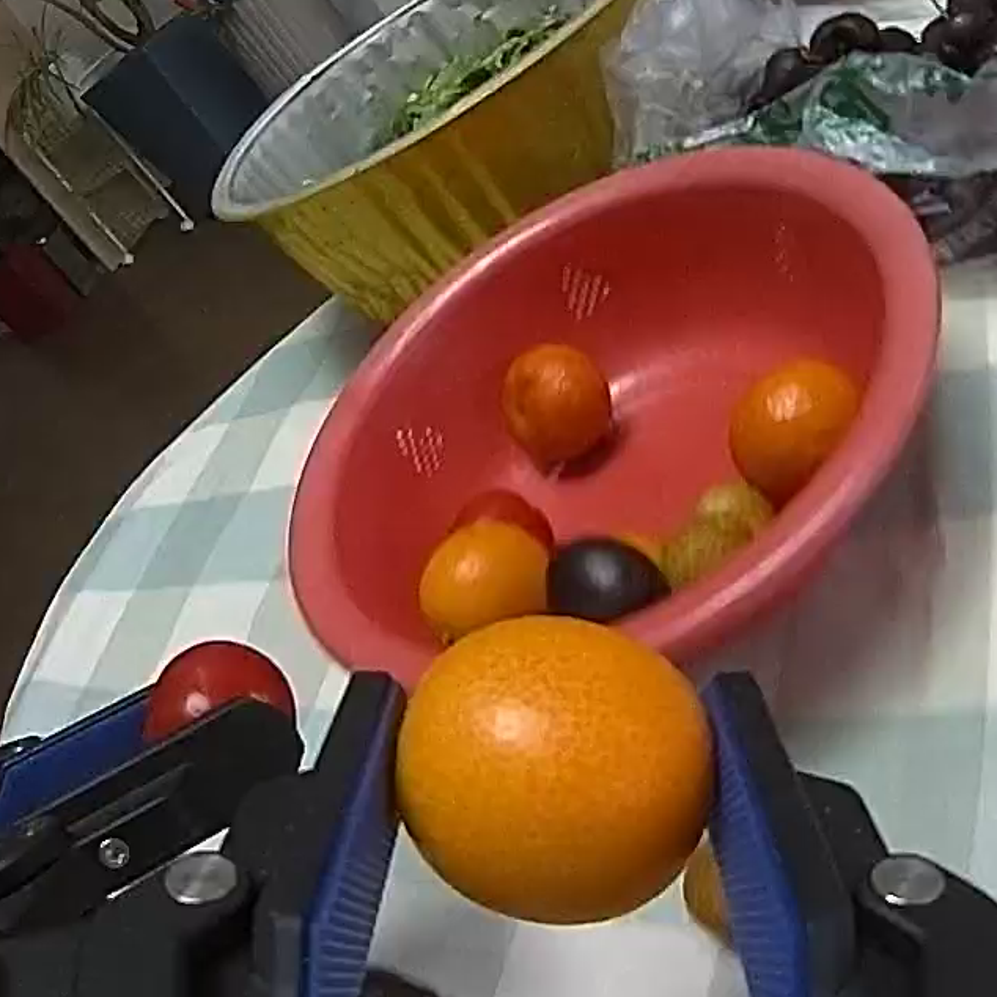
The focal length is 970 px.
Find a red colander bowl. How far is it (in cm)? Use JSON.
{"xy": [706, 268], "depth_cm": 31.6}
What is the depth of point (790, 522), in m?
0.189
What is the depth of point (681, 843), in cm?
10.5
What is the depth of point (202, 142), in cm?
242.4
